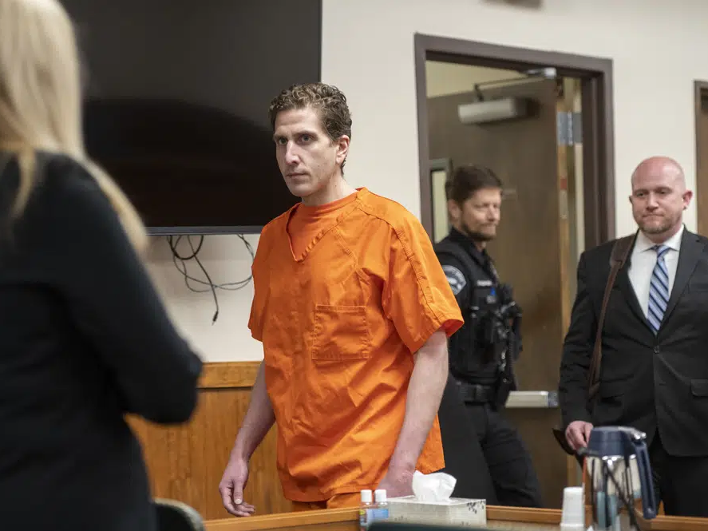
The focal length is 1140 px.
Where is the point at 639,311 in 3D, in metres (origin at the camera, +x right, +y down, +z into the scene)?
(0.93, 0.15, 3.69)

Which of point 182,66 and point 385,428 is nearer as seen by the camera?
point 385,428

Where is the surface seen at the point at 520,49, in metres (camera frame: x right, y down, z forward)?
(0.70, -0.91, 4.77)

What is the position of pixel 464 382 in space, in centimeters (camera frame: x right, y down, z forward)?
(43, 46, 441)

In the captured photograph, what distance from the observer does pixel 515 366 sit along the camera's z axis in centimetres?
550

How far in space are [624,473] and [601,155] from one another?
348 cm

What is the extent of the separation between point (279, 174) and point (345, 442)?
1.43 m

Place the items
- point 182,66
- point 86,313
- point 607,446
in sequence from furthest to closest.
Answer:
point 182,66, point 607,446, point 86,313

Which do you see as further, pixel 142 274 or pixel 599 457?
pixel 599 457

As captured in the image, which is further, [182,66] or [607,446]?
[182,66]

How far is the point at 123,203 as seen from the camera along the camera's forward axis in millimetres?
1234

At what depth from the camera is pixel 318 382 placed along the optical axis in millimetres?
2550

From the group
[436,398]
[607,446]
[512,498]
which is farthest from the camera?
[512,498]

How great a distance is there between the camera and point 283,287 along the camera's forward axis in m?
2.66

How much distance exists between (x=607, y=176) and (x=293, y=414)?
2.92 m

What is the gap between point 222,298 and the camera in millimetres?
3878

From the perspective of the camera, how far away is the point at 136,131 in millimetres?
3466

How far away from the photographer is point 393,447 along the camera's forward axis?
2.54 meters

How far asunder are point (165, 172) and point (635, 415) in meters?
1.68

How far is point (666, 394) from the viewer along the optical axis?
3.61 metres

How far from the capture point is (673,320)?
364 centimetres

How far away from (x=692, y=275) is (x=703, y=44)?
2.26m

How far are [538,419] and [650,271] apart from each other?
1840 mm
